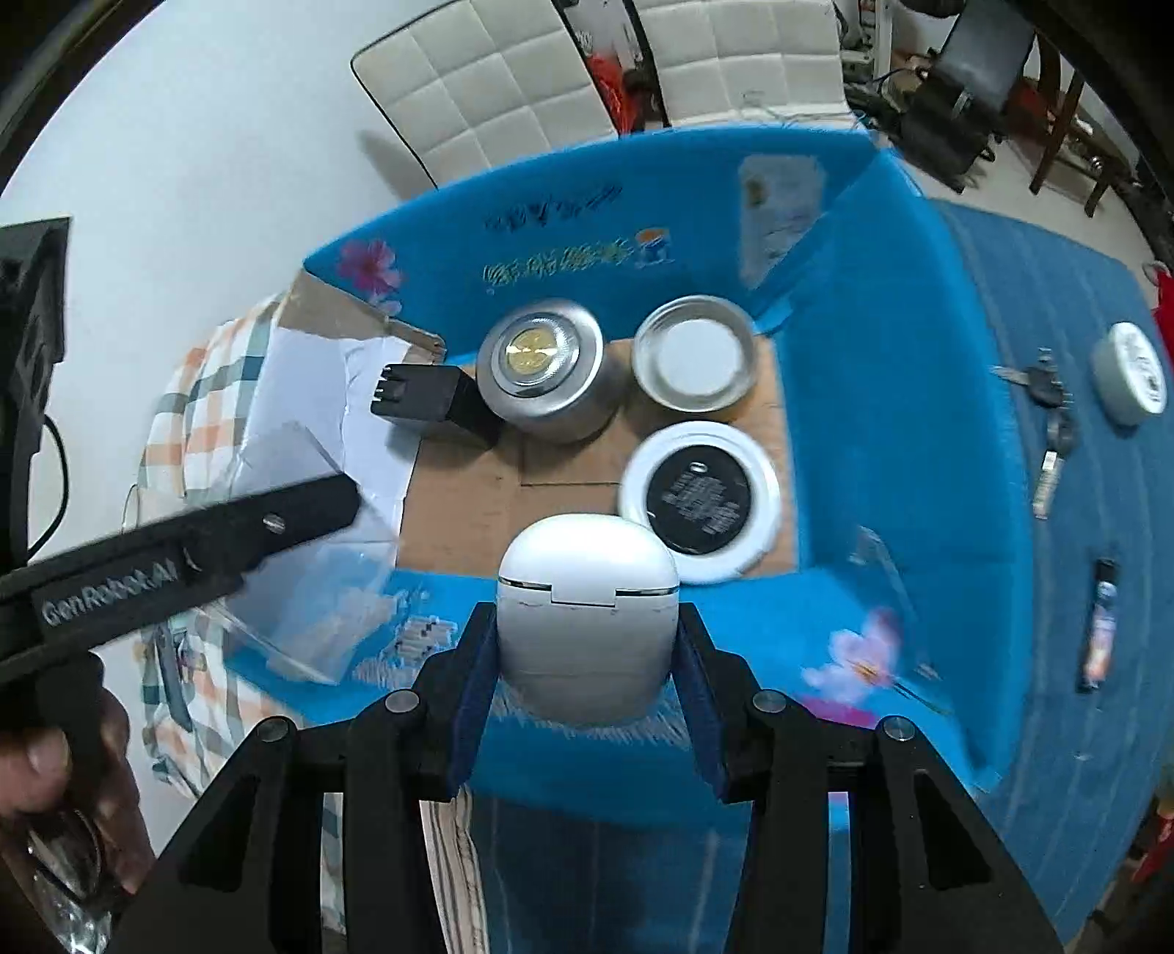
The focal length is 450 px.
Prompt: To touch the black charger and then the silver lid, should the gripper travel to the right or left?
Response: Right

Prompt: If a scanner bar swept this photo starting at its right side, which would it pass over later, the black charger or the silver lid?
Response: The black charger

